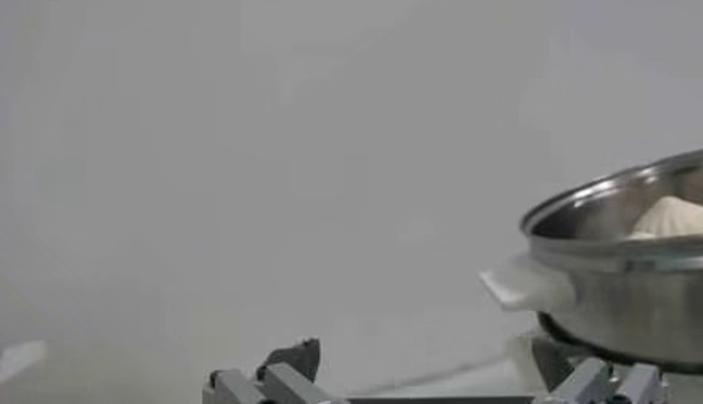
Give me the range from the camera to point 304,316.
67.7 centimetres

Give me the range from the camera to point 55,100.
66.6 centimetres

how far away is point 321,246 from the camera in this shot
66.6 centimetres

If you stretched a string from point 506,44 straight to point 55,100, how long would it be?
54.3 centimetres

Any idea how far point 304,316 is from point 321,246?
9.5 centimetres

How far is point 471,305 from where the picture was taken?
66.3 centimetres

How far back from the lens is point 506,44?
62.3 centimetres

